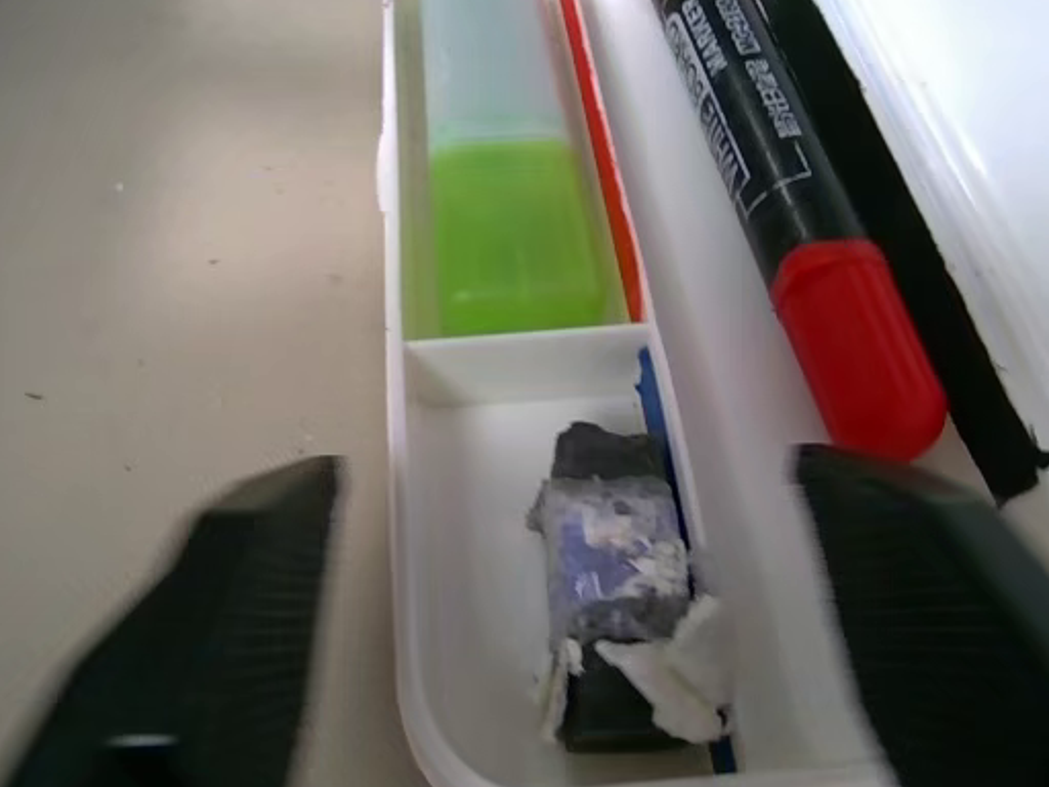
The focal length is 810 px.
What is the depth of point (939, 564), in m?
0.072
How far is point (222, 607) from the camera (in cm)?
6.9
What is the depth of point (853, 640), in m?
0.086
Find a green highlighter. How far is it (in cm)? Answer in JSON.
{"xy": [519, 238], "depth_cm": 13.2}
